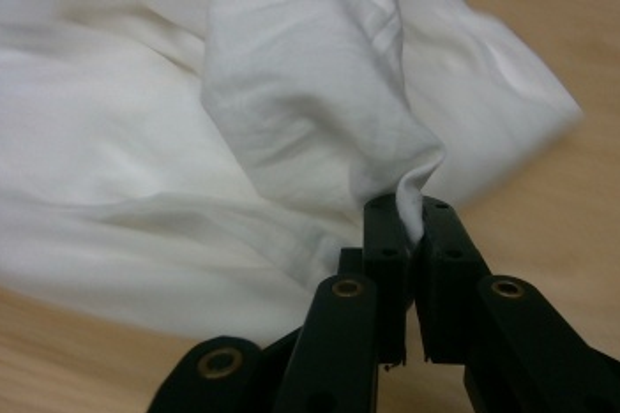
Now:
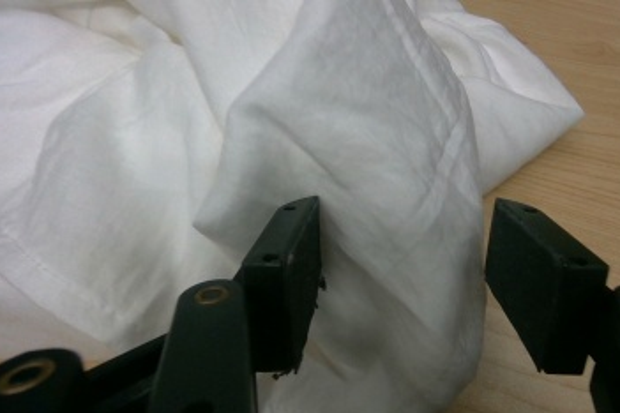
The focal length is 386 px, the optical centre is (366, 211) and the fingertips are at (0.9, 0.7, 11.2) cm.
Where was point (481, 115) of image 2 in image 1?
[485, 114]
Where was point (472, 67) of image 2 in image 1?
[478, 69]
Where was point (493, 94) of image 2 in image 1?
[497, 94]
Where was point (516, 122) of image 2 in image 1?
[518, 121]
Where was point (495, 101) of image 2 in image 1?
[499, 101]
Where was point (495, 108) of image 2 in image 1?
[499, 107]
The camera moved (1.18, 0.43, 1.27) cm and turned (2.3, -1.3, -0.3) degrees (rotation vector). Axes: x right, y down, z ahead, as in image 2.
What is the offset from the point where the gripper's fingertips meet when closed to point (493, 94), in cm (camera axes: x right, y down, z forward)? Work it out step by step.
In image 1: (497, 94)
Lens distortion: small
Corrected for the turn = (497, 94) rotated by (-2.3, 1.3, 0.3) degrees = (506, 111)
Disparity in y = 111 − 94 = 17 px
Pixels from centre = 111 − 211 = -100 px
Depth = (focal length × move down − pixels from centre × move ahead) ÷ disparity = (386 × 0.43 − (-100) × 1.27) ÷ 17 = (165.98 − (-127)) ÷ 17 = 292.98 ÷ 17 = 17.2 cm
Right of the camera = (x − centre x) × depth ÷ focal length = (493 − 366) × 17.2 ÷ 386 = 5.7 cm
Down from the camera = (y − centre y) × depth ÷ focal length = (94 − 211) × 17.2 ÷ 386 = -5.2 cm
Offset = (right, down, depth) − fingertips = (5.7, -5.2, 17.2) − (0.9, 0.7, 11.2) = (4.8, -5.9, 6.0) cm
Would the fingertips close on that exact spot? no
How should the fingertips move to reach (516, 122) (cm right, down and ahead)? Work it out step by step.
In image 1: (518, 121)
Lens distortion: small
Corrected for the turn = (518, 121) rotated by (-2.3, 1.3, 0.3) degrees = (527, 137)
Disparity in y = 137 − 122 = 15 px
Pixels from centre = 137 − 211 = -74 px
Depth = (focal length × move down − pixels from centre × move ahead) ÷ disparity = (386 × 0.43 − (-74) × 1.27) ÷ 15 = (165.98 − (-93.98)) ÷ 15 = 259.96 ÷ 15 = 17.3 cm
Right of the camera = (x − centre x) × depth ÷ focal length = (516 − 366) × 17.3 ÷ 386 = 6.7 cm
Down from the camera = (y − centre y) × depth ÷ focal length = (122 − 211) × 17.3 ÷ 386 = -4.0 cm
Offset = (right, down, depth) − fingertips = (6.7, -4.0, 17.3) − (0.9, 0.7, 11.2) = (5.8, -4.7, 6.1) cm
Would the fingertips close on that exact spot? no
